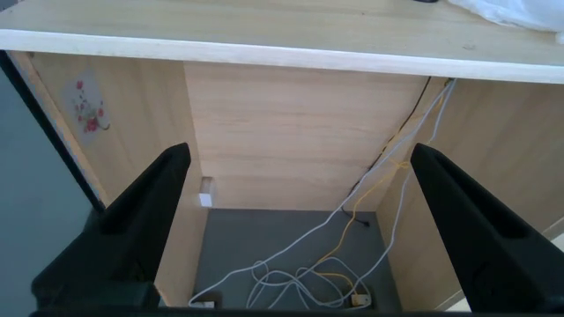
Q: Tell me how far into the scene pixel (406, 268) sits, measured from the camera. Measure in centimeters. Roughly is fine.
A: 105
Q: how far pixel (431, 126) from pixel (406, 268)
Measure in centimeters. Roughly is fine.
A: 50
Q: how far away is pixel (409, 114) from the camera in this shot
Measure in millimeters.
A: 927
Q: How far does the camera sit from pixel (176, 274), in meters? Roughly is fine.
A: 0.82
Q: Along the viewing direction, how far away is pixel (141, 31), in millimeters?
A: 253
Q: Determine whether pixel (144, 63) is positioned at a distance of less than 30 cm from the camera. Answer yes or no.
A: no
